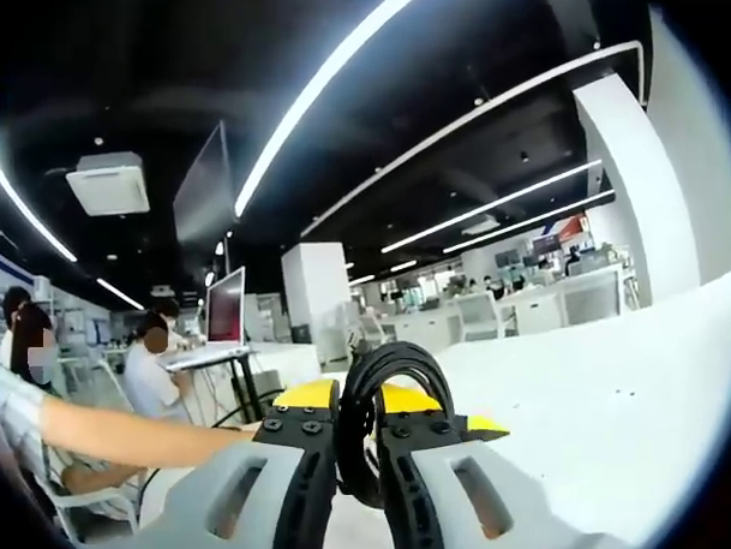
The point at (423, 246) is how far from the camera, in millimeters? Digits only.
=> 5202
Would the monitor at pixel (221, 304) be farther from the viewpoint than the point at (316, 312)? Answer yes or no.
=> No
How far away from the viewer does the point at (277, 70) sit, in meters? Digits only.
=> 1.493
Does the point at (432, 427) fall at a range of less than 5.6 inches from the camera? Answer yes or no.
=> Yes
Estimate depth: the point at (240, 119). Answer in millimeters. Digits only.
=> 1888
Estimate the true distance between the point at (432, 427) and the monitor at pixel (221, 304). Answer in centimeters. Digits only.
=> 88.3
